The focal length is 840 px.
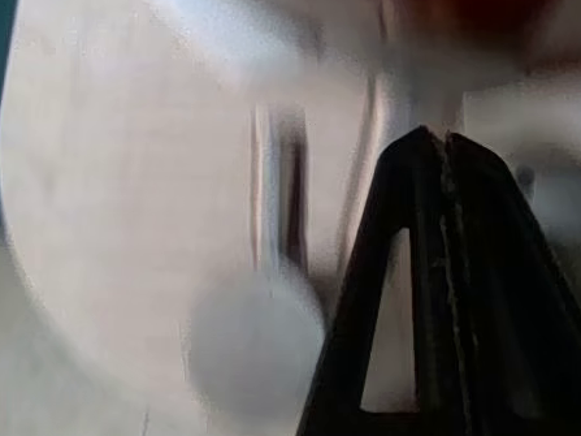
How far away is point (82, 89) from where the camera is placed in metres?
0.474

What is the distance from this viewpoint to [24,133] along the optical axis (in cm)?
50.0

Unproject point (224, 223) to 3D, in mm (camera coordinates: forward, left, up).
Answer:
(423, 32, -2)

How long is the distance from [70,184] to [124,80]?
0.067 m

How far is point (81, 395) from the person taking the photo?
1.535 m

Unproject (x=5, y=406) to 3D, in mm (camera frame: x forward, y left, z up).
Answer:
(1625, 529, -352)

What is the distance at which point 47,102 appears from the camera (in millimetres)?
489

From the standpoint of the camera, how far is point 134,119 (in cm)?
45.4

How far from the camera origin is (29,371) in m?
1.595

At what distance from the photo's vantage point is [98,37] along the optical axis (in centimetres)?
46.8

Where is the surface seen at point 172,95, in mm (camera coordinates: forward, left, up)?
(440, 60, 64)

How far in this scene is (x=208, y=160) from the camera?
428mm

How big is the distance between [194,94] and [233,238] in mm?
77

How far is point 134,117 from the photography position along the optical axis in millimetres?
454
